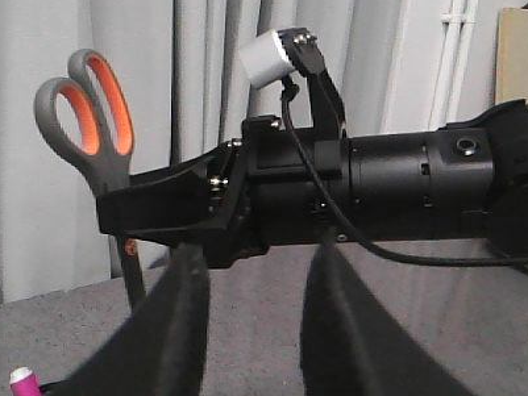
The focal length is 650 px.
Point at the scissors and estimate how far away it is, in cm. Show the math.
Location: (100, 155)
Edges: (64, 78), (120, 188)
Size in pixels = sqrt((120 - 64)**2 + (188 - 78)**2) = 123 px
True size ~ 6.7 cm
Distance = focal length * true size / size in pixels = 650 * 6.7 / 123 = 35.4 cm
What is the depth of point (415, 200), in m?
0.31
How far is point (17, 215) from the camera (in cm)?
70.7
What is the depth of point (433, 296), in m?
0.85
